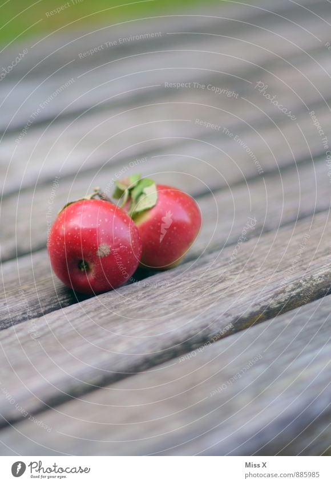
Prompt: Does the apple with brown blemish located at (94, 245) surpass 5 inches in width?
Response: no

Prompt: So how far away from us is the apple with brown blemish located at (94, 245) in this picture in inches? Tell me briefly.
Response: About 20.5 inches from the camera.

